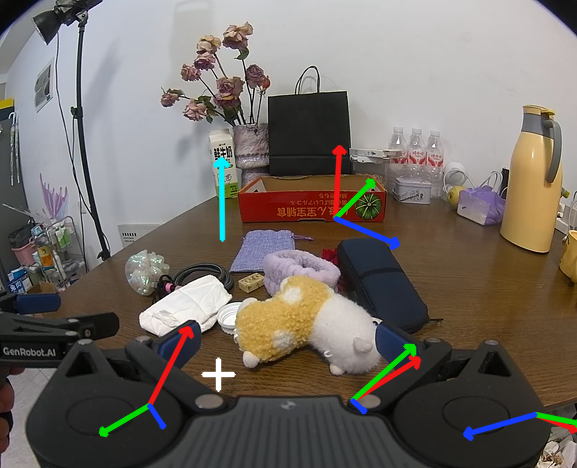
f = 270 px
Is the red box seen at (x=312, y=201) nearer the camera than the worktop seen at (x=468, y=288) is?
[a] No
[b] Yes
[a]
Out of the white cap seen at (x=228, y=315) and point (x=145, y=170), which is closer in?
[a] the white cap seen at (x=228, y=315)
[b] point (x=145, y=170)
[a]
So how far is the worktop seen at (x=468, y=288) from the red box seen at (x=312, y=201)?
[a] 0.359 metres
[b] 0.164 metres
[a]
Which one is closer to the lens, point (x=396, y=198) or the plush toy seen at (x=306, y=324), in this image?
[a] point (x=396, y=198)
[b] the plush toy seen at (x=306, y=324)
[b]
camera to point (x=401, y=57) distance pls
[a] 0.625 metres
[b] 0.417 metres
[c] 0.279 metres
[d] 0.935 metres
[a]
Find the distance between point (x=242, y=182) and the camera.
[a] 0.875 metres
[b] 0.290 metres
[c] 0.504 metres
[a]
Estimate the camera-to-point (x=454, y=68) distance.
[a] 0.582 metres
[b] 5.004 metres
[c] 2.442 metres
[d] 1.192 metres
[a]
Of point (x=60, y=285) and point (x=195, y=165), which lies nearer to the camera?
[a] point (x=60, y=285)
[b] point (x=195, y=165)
[b]
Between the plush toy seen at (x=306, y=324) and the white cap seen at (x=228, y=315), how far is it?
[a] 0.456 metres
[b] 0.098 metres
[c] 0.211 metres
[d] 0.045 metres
[b]
